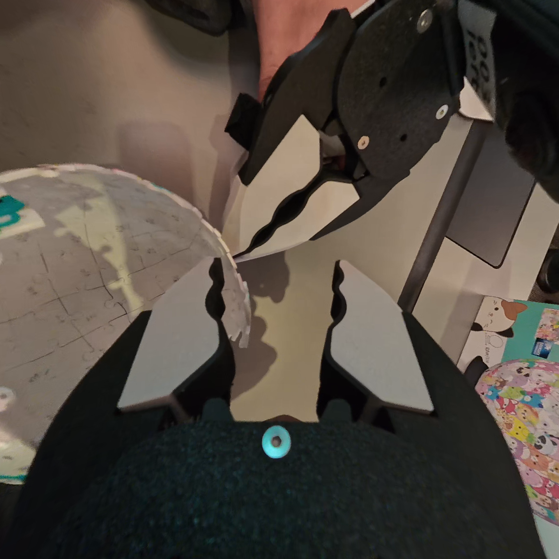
### How far away does the point at 208,491 sit from the point where this was shot?
Options: 42 millimetres | 26 millimetres
42 millimetres

### What depth would a depth sensor at the camera report for the point at 498,277?
Options: 280 millimetres | 79 millimetres | 120 millimetres | 184 millimetres
280 millimetres

### closer one? the point at 76,361 / the point at 402,404
Options: the point at 76,361 | the point at 402,404
the point at 402,404

### Estimate the distance between the camera and the point at 95,129.
Options: 256 millimetres | 165 millimetres
165 millimetres

